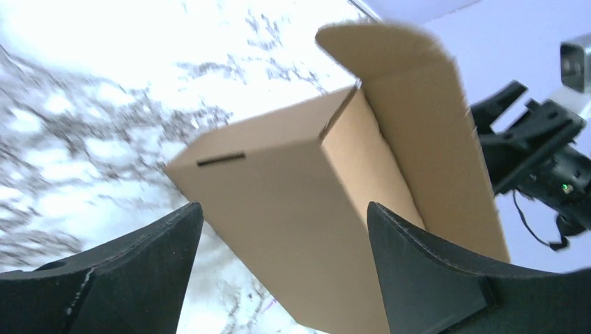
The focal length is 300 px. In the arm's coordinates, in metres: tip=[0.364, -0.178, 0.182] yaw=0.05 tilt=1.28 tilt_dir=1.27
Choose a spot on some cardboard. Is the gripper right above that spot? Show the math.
Cardboard: at (284, 174)
Spot straight below the gripper: (139, 225)
Error right in the image: about 0.027 m
Error up in the image: about 0.027 m
Image right, in the arm's axes = (cos(yaw), sin(yaw)) = (cos(0.05), sin(0.05)) = (0.999, 0.050)
Image up, in the arm's axes = (-sin(yaw), cos(yaw)) = (-0.050, 0.999)
Move = error right * image right + error up * image up = 0.027 * (0.999, 0.050) + 0.027 * (-0.050, 0.999) = (0.026, 0.028) m
New position = tip + move = (0.364, -0.178) + (0.026, 0.028) = (0.390, -0.150) m
Length of the move = sqrt(0.026^2 + 0.028^2) = 0.038 m
Lined up (within 0.02 m)? 0.038 >= 0.02, so no
